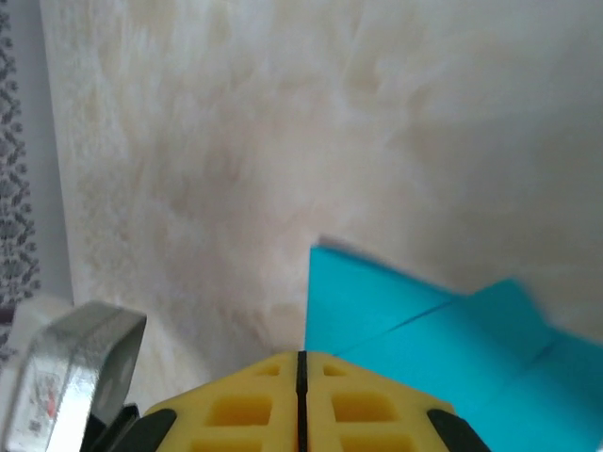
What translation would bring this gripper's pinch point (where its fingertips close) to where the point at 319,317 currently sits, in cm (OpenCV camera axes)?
(0.7, -0.1, 5.2)

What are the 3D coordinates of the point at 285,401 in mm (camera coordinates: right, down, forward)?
(-3, 31, 66)

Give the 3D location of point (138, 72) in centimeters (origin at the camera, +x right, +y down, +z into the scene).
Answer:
(-11.6, -11.2, 26.2)

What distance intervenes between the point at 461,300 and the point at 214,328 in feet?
0.502

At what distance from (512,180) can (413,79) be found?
0.040 m

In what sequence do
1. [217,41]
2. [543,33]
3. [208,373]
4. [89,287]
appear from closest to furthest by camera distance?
[543,33], [217,41], [208,373], [89,287]

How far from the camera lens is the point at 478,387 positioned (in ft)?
0.328

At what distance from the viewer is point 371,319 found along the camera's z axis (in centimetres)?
12.6

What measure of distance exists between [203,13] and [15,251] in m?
0.539

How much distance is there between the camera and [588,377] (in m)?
0.081

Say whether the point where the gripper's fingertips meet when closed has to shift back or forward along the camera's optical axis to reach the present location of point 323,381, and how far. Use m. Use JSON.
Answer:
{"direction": "back", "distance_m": 0.021}

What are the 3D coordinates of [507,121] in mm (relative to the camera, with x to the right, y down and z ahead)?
(49, -26, 88)

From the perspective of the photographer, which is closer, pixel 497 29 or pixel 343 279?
pixel 497 29

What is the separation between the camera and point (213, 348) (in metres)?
0.220

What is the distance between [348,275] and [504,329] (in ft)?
0.174

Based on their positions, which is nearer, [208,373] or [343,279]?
[343,279]

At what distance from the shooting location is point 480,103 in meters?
0.092

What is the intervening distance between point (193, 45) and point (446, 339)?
190mm

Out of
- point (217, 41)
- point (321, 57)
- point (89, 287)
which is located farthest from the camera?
point (89, 287)

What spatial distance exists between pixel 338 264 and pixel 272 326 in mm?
55

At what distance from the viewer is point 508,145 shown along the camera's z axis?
8.9 cm

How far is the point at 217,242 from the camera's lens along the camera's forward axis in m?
0.202

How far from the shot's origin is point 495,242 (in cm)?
9.3

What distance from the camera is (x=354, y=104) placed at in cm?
12.2

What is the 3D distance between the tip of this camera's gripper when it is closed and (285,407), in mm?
30

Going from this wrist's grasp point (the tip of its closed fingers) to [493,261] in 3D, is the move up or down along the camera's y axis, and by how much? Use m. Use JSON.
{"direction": "up", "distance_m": 0.027}
